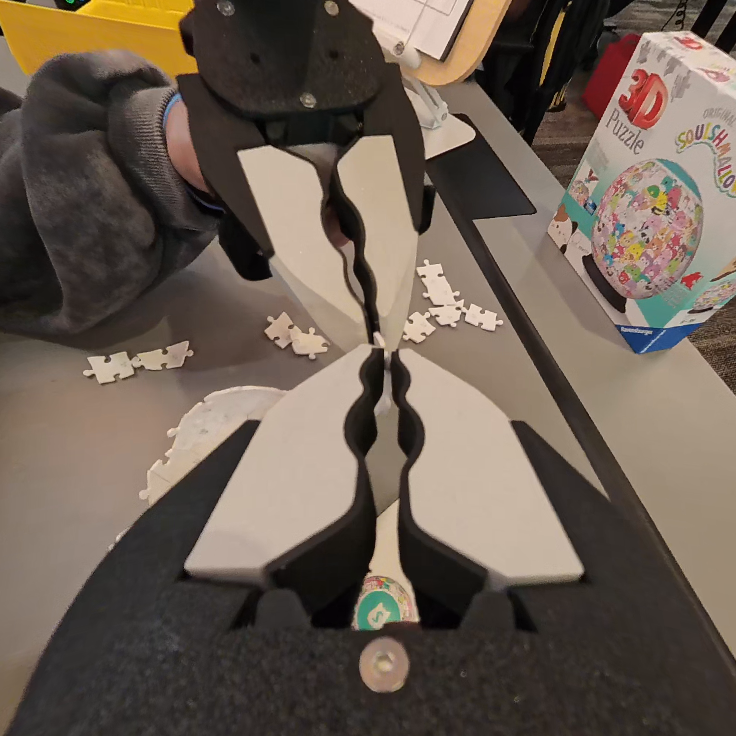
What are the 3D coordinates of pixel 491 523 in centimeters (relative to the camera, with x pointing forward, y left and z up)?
(6.9, -2.2, -2.8)

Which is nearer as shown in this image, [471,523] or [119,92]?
[471,523]

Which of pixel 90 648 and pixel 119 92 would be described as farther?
pixel 119 92

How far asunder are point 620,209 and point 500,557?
0.427 m

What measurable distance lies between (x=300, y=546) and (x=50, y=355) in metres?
0.379

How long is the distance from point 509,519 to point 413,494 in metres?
0.018

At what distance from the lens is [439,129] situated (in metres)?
0.608

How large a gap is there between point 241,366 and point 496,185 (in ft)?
1.363

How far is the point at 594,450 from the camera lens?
0.324 metres

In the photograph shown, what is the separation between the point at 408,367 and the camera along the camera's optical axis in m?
0.113

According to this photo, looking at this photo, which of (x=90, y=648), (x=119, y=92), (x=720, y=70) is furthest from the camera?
(x=720, y=70)

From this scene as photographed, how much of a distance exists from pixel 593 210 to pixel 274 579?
0.472 meters

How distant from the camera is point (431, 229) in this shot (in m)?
0.477

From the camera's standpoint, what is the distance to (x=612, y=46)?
2.090m

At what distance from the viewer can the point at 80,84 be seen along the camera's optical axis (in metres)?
0.252

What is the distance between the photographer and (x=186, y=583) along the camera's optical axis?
0.062 meters

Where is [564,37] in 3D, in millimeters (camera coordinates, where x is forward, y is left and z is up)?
(838, -406, 675)

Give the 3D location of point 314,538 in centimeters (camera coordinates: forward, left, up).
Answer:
(6.7, 0.9, -2.9)

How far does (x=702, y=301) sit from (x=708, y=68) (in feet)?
0.568

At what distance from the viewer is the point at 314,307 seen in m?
0.158

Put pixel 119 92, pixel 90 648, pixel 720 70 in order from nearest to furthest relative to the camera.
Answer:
pixel 90 648 < pixel 119 92 < pixel 720 70

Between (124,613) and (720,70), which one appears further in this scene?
(720,70)

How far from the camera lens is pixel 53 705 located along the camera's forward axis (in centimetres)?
4.9
